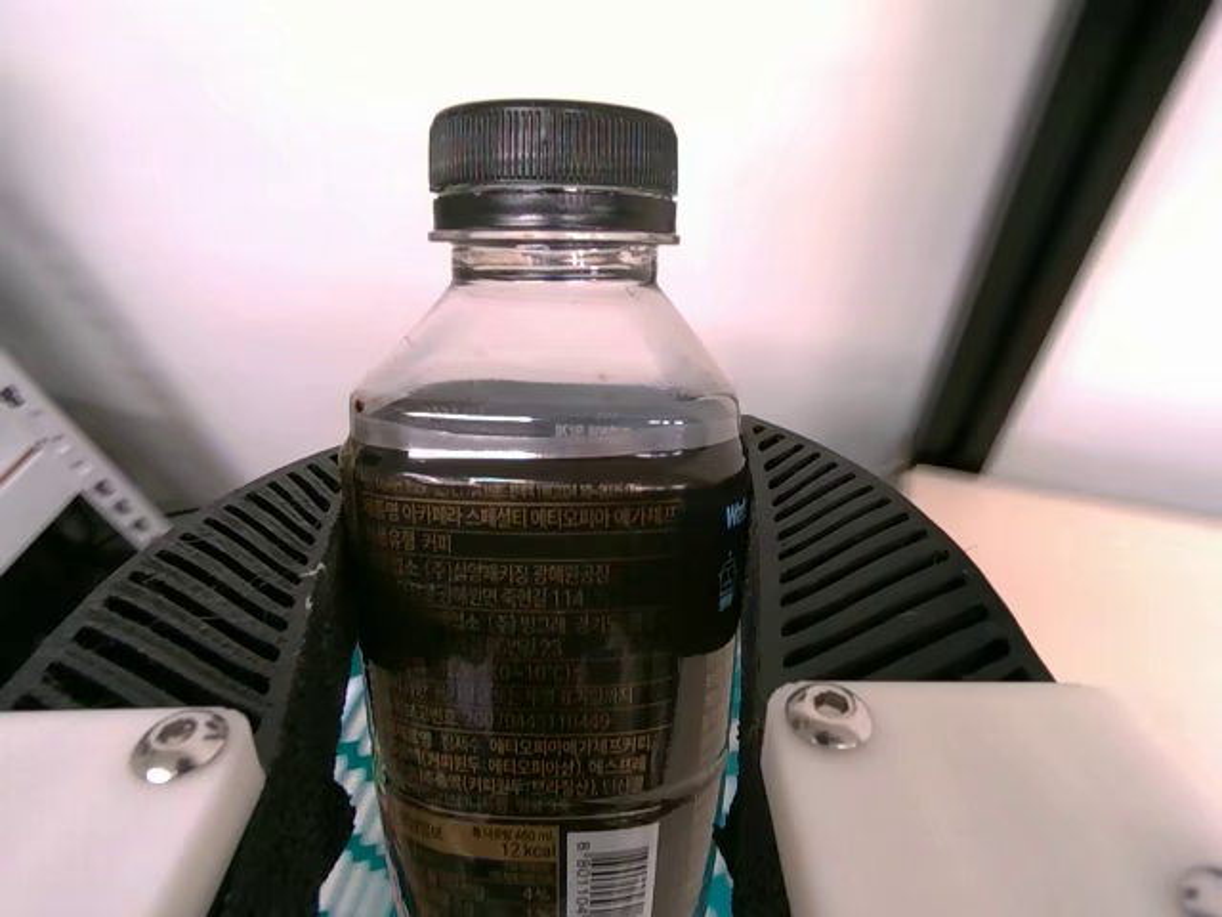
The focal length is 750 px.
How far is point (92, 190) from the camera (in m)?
0.514
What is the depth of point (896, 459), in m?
0.444
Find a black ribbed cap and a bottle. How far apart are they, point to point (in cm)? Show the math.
Black ribbed cap: pixel (516, 163), depth ≈ 9.8 cm
Bottle: pixel (545, 459), depth ≈ 9.2 cm
Offset in the image plane ≈ 3.9 cm
Depth offset = 9.8 − 9.2 = 0.6 cm
Distance = √(offset in the image plane² + depth offset²) = √(3.9² + 0.6²) = 3.9 cm
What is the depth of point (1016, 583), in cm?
35.3
